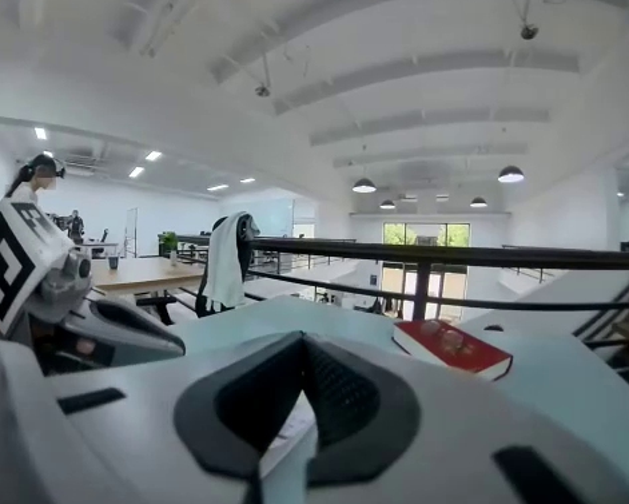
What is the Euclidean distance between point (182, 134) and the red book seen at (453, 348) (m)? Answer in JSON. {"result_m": 3.46}
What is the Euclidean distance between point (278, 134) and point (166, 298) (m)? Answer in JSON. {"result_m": 4.00}
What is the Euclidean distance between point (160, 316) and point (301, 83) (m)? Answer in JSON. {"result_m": 3.92}
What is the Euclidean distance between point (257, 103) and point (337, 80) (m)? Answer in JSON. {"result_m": 1.55}
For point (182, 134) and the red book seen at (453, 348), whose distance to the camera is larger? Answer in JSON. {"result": "point (182, 134)"}
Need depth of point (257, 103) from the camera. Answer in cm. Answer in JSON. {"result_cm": 318}
